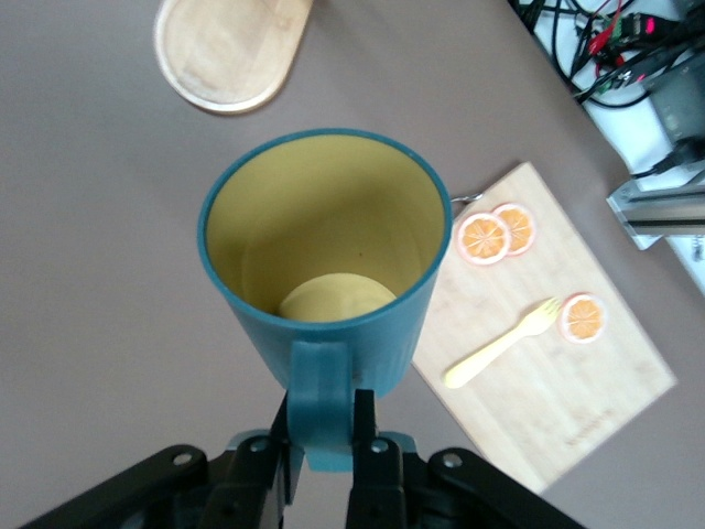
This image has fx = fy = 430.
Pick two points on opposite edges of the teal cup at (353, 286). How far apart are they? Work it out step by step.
True span ≈ 10.8 cm
Opposite edges: (279, 138), (400, 379)
Span in the image = sqrt((400 - 279)^2 + (379 - 138)^2) = 270 px
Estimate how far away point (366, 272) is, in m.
0.23
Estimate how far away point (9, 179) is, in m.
0.43
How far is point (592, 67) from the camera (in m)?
0.49
